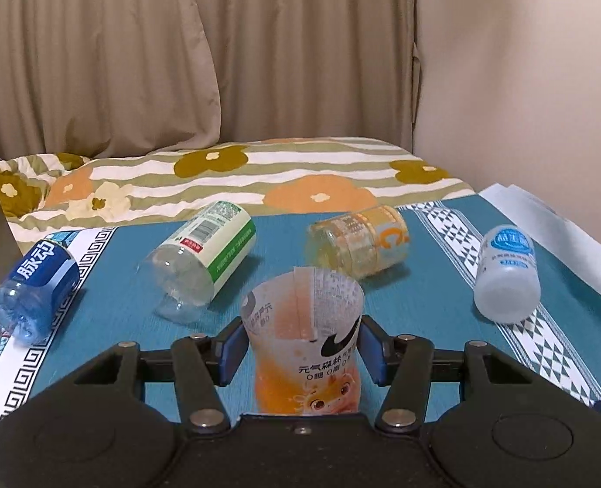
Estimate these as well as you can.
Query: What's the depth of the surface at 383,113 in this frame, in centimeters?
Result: Around 144.2 cm.
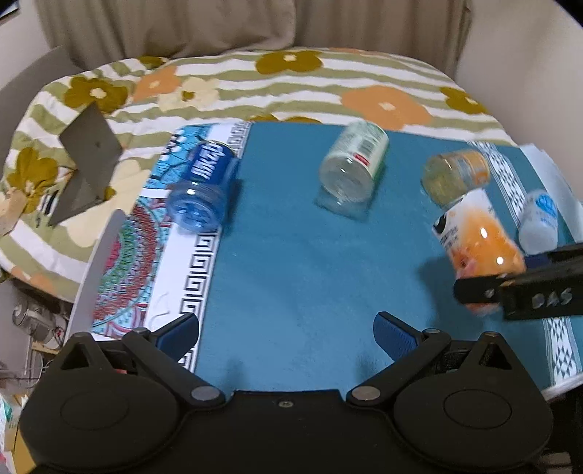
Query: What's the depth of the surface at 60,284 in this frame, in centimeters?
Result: Around 56.9 cm.
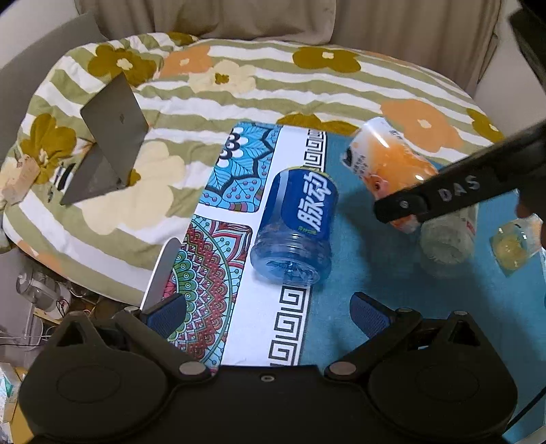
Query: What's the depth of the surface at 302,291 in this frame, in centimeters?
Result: Around 22.3 cm.
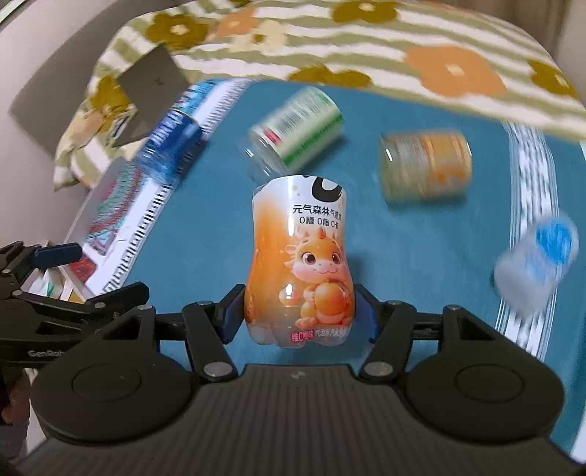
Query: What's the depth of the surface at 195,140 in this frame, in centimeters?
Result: Around 32.6 cm.
